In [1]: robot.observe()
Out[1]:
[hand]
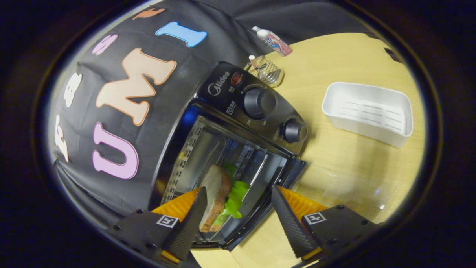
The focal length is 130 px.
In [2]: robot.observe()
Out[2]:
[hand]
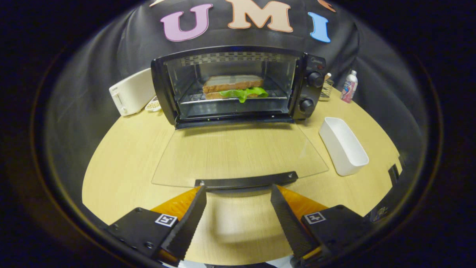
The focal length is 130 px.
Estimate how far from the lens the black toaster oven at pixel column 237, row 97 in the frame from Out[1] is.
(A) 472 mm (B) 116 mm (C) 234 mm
(B)
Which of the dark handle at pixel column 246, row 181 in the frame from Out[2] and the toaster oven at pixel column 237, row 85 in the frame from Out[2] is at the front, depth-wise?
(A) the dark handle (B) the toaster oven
(A)
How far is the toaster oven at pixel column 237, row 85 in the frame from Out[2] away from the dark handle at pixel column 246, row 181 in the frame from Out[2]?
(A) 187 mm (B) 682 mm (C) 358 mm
(A)
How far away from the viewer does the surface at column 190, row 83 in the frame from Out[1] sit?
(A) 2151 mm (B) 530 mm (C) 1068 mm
(B)
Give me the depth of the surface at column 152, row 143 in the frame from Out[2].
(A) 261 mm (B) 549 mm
(A)
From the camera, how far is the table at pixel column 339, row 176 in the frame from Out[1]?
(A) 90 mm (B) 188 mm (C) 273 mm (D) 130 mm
(D)
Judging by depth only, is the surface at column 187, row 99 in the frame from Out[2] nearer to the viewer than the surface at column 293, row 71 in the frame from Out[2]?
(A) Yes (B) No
(B)
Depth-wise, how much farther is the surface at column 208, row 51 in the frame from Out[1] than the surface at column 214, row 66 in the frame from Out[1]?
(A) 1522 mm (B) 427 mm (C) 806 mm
(B)
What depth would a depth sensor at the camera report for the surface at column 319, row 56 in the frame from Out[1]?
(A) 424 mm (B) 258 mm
(B)
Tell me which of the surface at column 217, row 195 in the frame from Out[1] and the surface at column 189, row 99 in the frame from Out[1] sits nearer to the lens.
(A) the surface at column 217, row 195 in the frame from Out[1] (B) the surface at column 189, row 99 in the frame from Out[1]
(B)
